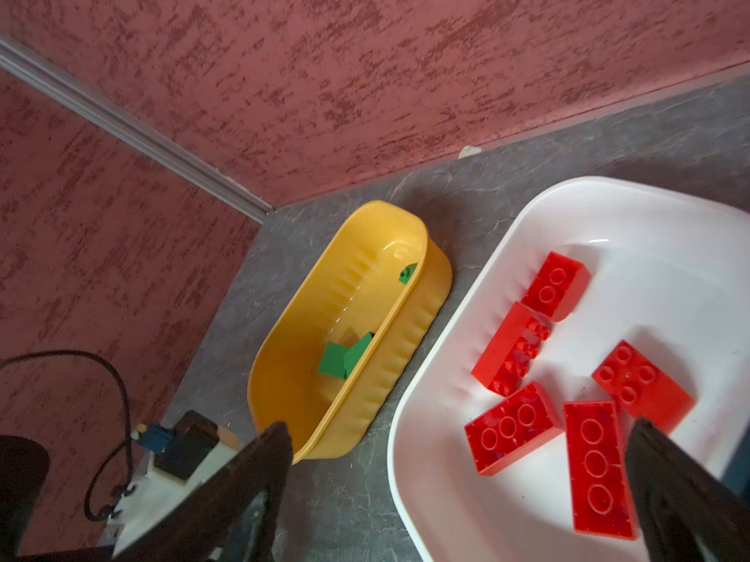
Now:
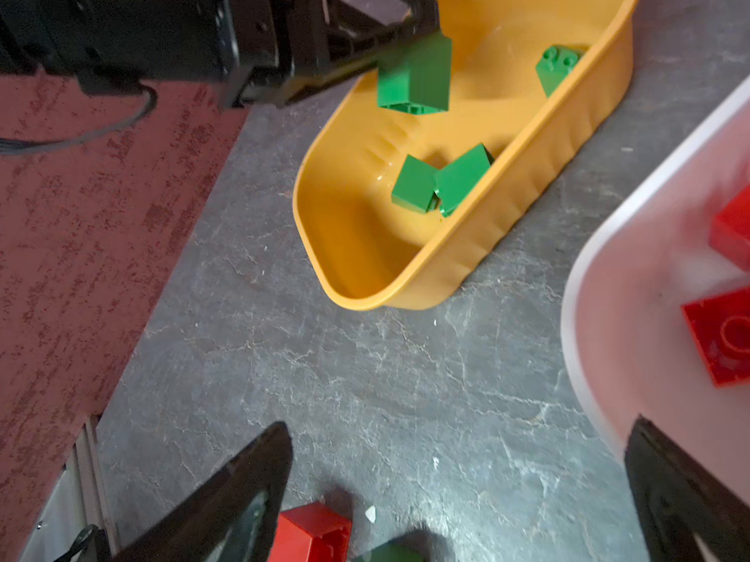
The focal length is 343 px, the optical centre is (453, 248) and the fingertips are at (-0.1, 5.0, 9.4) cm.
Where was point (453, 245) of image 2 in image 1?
[347, 408]
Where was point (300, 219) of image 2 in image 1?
[251, 390]
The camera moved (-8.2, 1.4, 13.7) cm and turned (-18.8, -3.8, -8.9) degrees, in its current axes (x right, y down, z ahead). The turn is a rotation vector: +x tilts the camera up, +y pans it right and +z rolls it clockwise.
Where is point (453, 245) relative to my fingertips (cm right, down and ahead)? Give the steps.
Same point in image 1: (347, 408)
Lens distortion: small
Without the rotation = (347, 408) rotated by (18.8, 3.8, 8.9) degrees = (366, 270)
Shift in x = 366 - 453 = -87 px
Pixels from centre = 366 - 453 = -87 px
Depth = (focal length × move right - pixels from centre × move ahead) / shift = (343 × (-8.2) - (-87) × 13.7) / (-87) = (-2812.6 - (-1191.9)) / (-87) = -1620.7 / (-87) = 18.6 cm
Right of the camera = (x - centre x) × depth / focal length = (453 - 453) × 18.6 / 343 = 0.0 cm
Down from the camera = (y - centre y) × depth / focal length = (245 - 248) × 18.6 / 343 = -0.2 cm
Offset = (right, down, depth) - fingertips = (0.0, -0.2, 18.6) - (-0.1, 5.0, 9.4) = (0.1, -5.2, 9.2) cm
Between the fingers? no
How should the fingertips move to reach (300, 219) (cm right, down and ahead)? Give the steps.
Same point in image 1: (251, 390)
Lens distortion: small, but non-square pixels can throw off triangulation
Estimated depth ≈ 25.2 cm
Right of the camera = (x - centre x) × depth / focal length = (300 - 453) × 25.2 / 343 = -11.2 cm
Down from the camera = (y - centre y) × depth / focal length = (219 - 248) × 25.2 / 343 = -2.1 cm
Offset = (right, down, depth) - fingertips = (-11.2, -2.1, 25.2) - (-0.1, 5.0, 9.4) = (-11.1, -7.1, 15.8) cm
Between the fingers? no
